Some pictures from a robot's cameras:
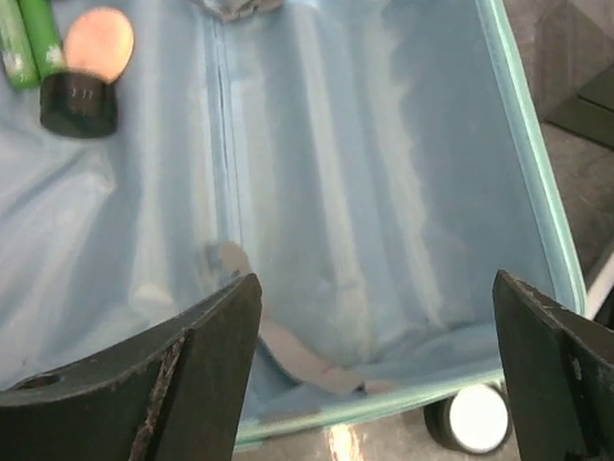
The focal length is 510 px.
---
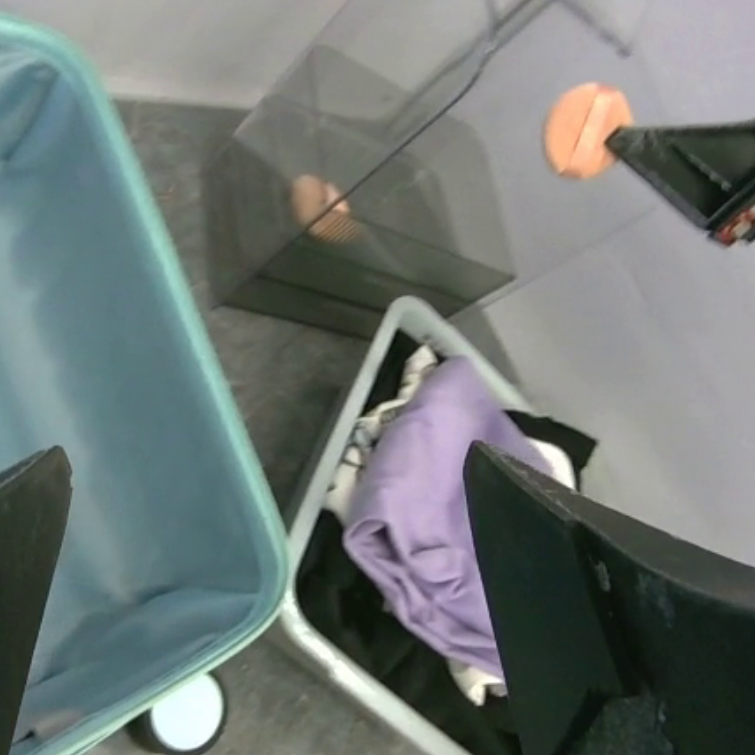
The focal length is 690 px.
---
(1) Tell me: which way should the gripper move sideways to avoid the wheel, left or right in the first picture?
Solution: left
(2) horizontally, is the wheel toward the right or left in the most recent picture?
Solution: left
